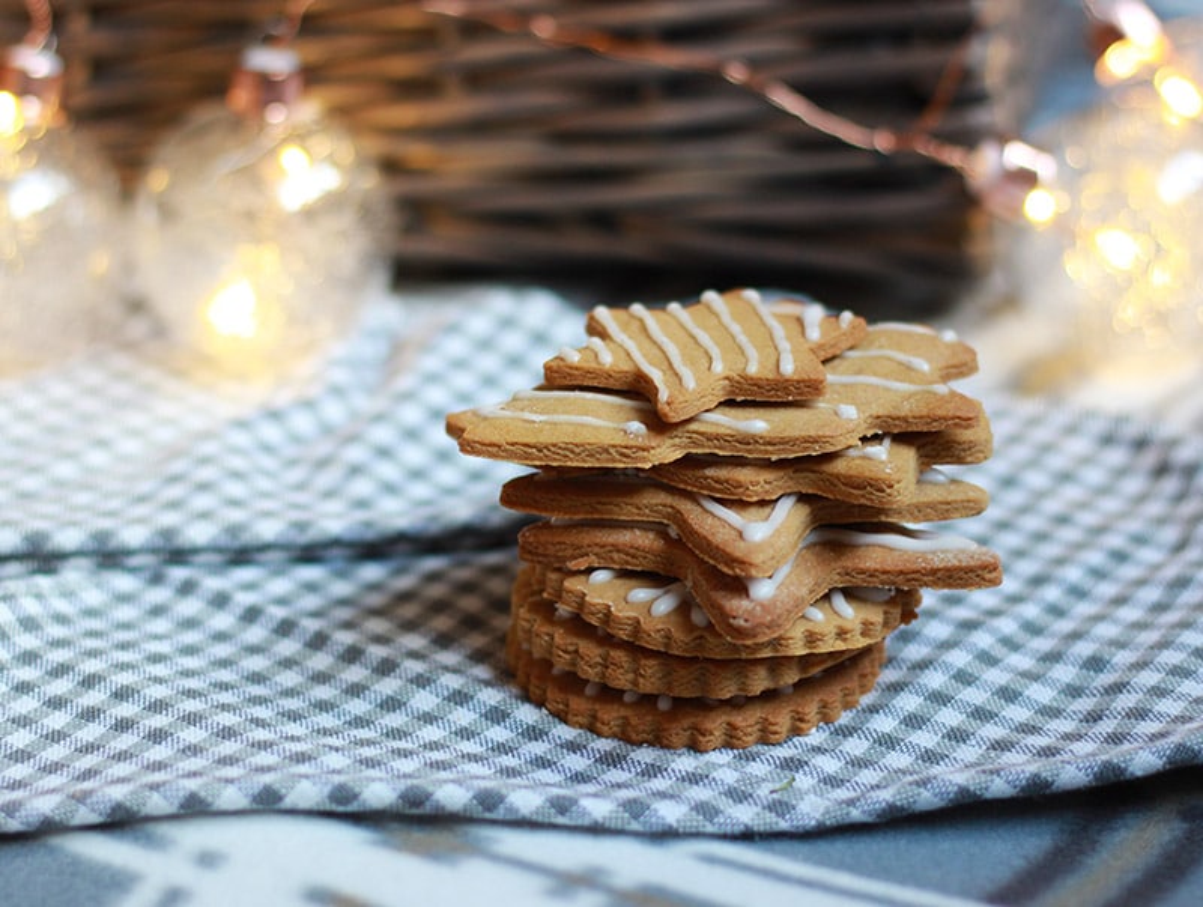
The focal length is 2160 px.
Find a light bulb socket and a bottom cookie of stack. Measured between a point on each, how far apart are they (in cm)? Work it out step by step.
Light bulb socket: pixel (266, 84), depth ~ 42.8 cm
Bottom cookie of stack: pixel (690, 680), depth ~ 31.3 cm
Offset in the image plane ~ 13.2 cm
Depth offset = 42.8 - 31.3 = 11.5 cm
Total distance = sqrt(offset in the image plane**2 + depth offset**2) = sqrt(13.2**2 + 11.5**2) = 17.5 cm
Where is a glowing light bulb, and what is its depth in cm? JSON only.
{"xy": [260, 224], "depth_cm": 43.7}
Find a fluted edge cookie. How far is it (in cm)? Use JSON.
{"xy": [696, 712], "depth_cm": 31.6}
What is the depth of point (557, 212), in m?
0.49
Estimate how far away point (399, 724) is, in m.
0.33
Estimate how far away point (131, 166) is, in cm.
50.4
